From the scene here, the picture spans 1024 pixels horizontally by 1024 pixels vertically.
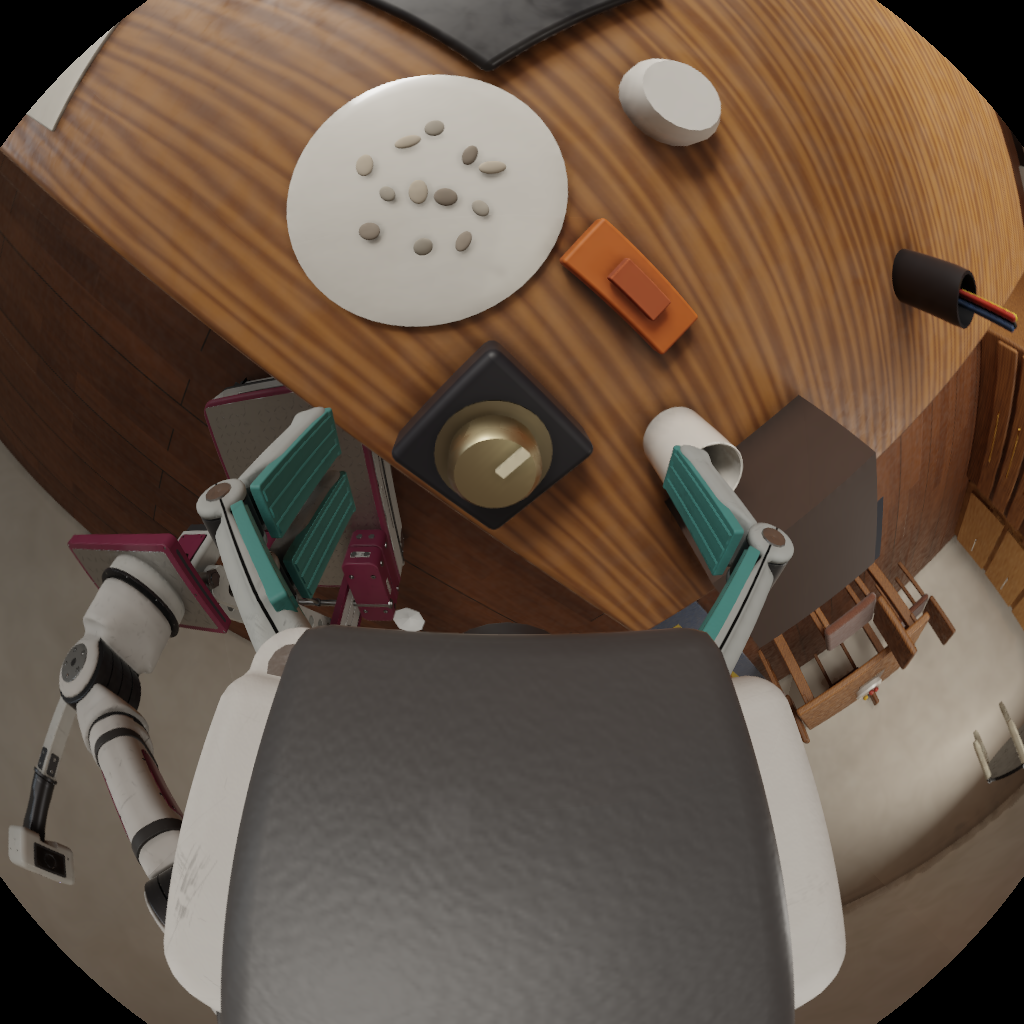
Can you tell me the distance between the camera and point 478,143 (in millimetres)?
213

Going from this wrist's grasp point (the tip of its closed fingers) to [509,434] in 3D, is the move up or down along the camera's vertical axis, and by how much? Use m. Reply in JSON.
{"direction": "up", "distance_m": 0.047}

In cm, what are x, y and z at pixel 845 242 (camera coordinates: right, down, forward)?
(41.9, -33.9, 25.3)

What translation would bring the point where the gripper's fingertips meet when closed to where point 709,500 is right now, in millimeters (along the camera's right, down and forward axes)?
(62, 15, -28)

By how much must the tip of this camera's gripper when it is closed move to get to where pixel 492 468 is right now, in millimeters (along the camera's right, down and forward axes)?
(-15, -20, 195)

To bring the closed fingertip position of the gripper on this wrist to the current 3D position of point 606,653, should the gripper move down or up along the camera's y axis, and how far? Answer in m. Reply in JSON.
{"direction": "down", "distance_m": 0.027}

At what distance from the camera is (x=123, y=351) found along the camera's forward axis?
819 millimetres

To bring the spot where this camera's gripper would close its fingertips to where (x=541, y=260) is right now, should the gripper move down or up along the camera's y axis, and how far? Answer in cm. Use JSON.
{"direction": "up", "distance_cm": 21.1}

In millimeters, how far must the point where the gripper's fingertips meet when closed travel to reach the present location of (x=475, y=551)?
1484

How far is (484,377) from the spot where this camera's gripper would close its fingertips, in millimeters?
208

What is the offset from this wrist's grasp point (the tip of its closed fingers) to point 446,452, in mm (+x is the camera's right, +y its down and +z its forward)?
(-60, -38, 222)

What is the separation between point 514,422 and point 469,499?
81 mm

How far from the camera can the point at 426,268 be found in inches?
11.21

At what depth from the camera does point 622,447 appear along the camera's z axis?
1.416 feet

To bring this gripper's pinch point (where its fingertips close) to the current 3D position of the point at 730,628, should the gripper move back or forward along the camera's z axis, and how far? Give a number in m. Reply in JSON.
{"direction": "back", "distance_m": 0.066}

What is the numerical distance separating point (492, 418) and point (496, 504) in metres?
0.080

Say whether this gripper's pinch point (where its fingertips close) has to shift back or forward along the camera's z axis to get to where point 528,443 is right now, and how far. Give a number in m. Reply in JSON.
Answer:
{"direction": "forward", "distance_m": 0.190}

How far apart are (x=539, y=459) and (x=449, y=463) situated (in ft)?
0.262

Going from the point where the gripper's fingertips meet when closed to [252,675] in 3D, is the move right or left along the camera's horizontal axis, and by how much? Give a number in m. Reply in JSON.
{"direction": "left", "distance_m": 0.034}

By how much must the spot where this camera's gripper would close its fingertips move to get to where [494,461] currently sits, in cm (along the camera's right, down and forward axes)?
(-1.3, -2.5, 19.1)
